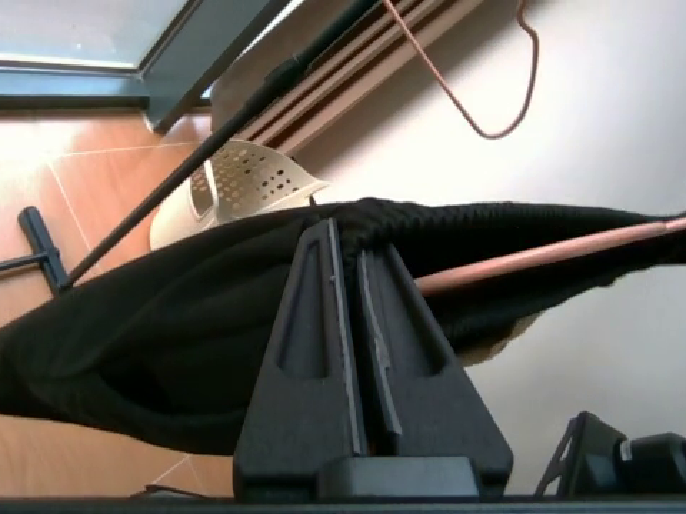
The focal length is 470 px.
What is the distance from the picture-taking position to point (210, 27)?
115.4 centimetres

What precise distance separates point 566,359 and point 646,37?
0.851 metres

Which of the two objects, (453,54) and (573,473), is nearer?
(573,473)

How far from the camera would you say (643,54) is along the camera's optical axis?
1.161 m

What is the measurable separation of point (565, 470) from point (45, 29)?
4.320ft

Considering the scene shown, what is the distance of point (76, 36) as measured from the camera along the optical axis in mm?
1099

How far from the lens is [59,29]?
3.446 ft

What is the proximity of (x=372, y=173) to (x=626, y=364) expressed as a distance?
0.946m

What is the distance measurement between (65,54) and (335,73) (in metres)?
0.709

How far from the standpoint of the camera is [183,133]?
4.809 feet

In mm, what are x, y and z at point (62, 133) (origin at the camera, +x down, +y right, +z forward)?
(-314, -711, 1118)

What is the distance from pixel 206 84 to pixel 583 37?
0.995 metres

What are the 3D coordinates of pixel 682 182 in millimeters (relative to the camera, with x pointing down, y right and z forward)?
(-185, 830, 1191)

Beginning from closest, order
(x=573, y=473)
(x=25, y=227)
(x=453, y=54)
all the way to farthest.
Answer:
(x=573, y=473), (x=25, y=227), (x=453, y=54)

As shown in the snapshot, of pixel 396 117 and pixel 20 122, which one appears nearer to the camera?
pixel 20 122

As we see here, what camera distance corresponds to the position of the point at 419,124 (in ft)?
4.920

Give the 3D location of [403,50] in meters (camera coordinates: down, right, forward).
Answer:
(-0.550, 0.159, 1.244)

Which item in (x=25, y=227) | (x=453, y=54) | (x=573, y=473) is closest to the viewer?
(x=573, y=473)

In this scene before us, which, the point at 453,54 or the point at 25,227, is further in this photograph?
the point at 453,54

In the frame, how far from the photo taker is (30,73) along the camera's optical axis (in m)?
1.064

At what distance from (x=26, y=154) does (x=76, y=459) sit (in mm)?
710

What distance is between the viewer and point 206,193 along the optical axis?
1068 millimetres

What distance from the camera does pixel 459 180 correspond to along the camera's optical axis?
58.82 inches
